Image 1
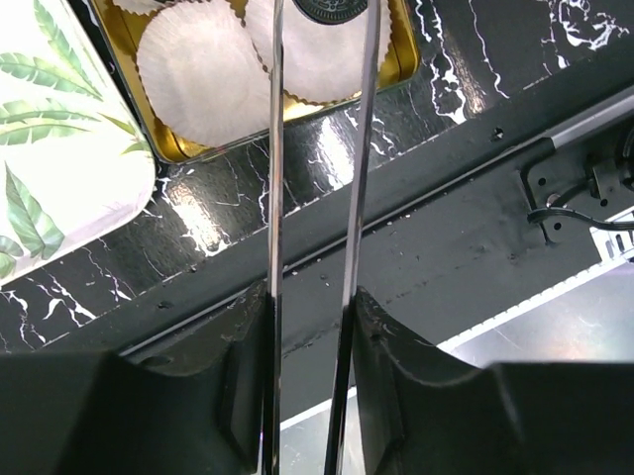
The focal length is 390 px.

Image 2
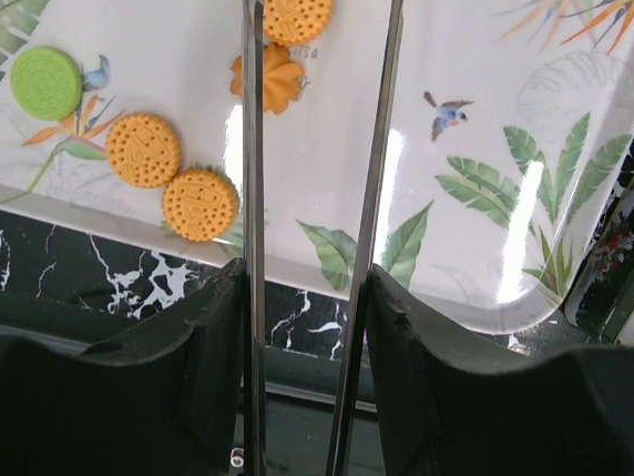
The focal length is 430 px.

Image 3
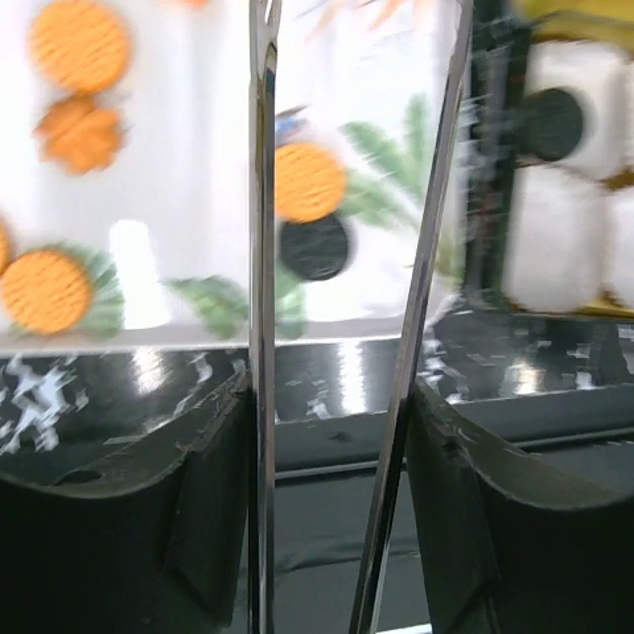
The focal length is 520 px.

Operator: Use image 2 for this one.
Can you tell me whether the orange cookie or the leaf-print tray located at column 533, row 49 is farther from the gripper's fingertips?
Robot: leaf-print tray
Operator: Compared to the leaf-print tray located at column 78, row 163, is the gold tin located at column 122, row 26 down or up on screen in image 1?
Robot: up
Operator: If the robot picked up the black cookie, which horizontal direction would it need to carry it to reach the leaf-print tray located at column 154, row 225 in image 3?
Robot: left
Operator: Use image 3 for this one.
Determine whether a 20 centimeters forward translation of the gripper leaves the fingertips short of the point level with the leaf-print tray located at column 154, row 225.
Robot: No
